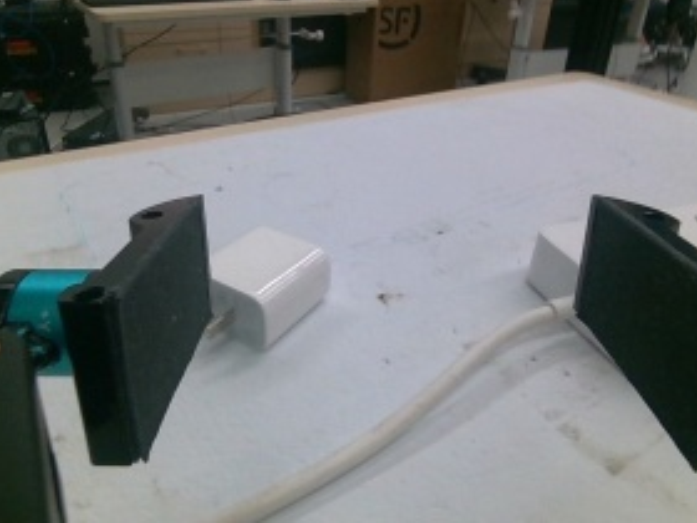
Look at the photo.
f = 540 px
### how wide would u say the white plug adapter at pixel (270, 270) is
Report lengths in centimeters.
5.0 cm wide.

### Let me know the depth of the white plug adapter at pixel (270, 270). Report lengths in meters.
I'd estimate 0.234 m.

